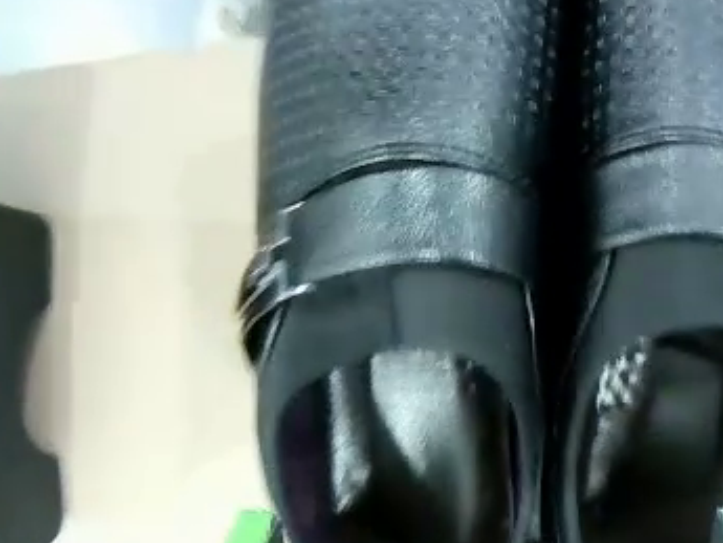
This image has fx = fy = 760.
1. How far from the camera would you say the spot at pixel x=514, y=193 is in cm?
16.5 centimetres
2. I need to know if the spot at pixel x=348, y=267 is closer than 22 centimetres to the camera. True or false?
true
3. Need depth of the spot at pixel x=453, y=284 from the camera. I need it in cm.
15.4 centimetres
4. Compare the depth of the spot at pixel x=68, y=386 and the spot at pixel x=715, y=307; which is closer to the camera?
the spot at pixel x=715, y=307
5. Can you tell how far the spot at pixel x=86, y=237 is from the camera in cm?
36.7 centimetres
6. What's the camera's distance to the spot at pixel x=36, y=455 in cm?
35.7 centimetres
